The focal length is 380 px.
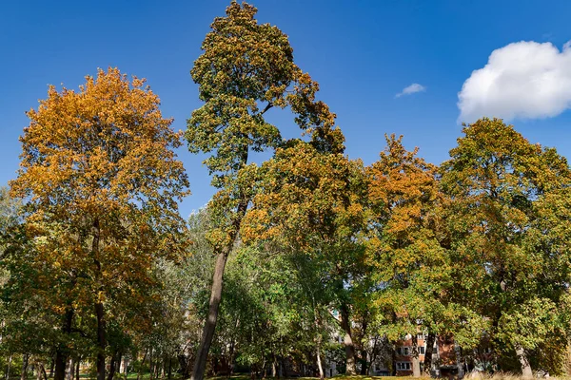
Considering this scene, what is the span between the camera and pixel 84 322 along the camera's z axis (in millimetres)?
20062

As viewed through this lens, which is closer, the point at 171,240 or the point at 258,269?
the point at 171,240

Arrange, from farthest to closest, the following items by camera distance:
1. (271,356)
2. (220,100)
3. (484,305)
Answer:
1. (271,356)
2. (484,305)
3. (220,100)

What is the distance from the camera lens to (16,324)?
17.0 meters

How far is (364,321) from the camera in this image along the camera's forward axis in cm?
3095

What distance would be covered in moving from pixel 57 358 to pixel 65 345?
9.42ft

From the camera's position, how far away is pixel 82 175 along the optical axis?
16.2 m

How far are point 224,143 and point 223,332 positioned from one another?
2285cm

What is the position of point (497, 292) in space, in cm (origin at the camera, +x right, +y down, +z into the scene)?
(1287, 622, 2300)

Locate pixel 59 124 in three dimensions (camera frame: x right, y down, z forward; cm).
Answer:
(-1018, -294, 1705)

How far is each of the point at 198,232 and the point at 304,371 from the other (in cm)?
2745

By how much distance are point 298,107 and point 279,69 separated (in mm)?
2294

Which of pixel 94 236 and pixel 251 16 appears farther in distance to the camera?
pixel 251 16

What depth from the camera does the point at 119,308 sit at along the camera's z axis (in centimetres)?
1719

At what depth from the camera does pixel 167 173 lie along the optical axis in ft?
59.6

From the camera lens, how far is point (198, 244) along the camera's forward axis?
36.6 meters

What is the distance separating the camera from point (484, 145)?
83.0 ft

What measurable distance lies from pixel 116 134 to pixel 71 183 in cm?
347

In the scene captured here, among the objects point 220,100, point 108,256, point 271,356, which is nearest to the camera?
point 108,256

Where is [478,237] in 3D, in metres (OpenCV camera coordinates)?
(11.46, 2.80, 22.52)

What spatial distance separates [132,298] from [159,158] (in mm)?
6576

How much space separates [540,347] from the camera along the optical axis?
943 inches
